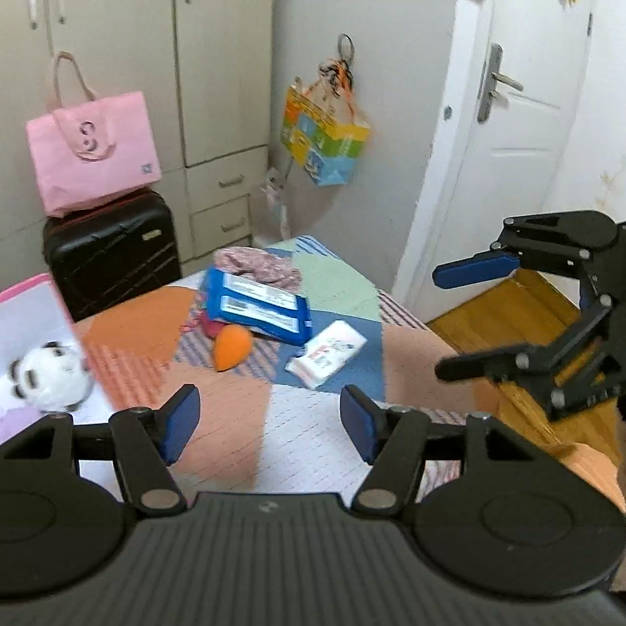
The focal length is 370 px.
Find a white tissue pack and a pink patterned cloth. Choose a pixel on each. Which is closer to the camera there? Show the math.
White tissue pack: pixel (327, 353), depth ≈ 38.7 cm
Pink patterned cloth: pixel (257, 265), depth ≈ 46.6 cm
Compare the depths: 38.7 < 46.6
Answer: white tissue pack
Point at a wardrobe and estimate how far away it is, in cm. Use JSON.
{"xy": [213, 99], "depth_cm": 100.4}
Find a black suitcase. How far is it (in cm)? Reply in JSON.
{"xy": [114, 253], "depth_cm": 86.1}
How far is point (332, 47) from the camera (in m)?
0.832
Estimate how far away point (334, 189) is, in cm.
108.1
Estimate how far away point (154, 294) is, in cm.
47.6
